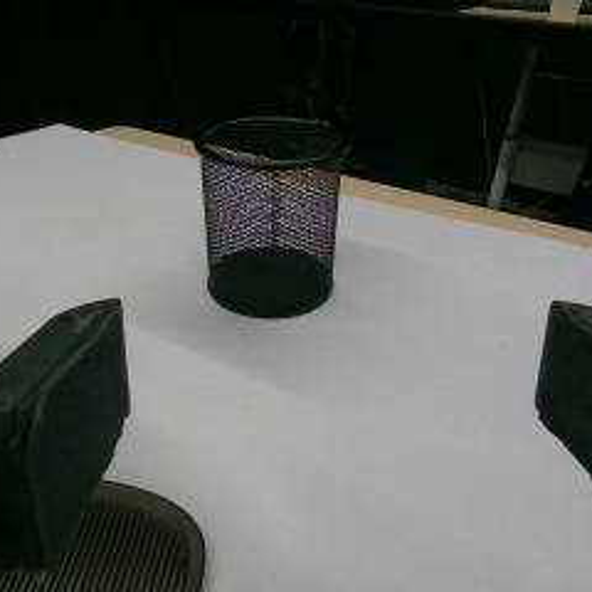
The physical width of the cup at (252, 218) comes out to 8 centimeters.
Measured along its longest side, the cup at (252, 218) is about 13 centimeters.
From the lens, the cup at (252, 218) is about 29 centimeters away.
